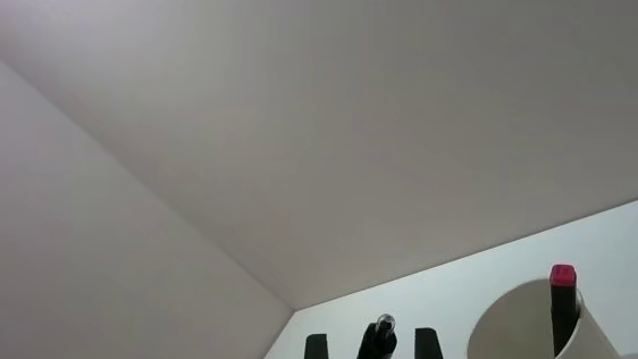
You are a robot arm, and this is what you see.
- Estimate the red-capped dark marker at (560, 308)'s real width, not how big it looks in the image. Report lengths in cm. Digits only.
= 1.5
- please estimate depth for the red-capped dark marker at (560, 308)
Report lengths in cm. Digits only.
= 25.2
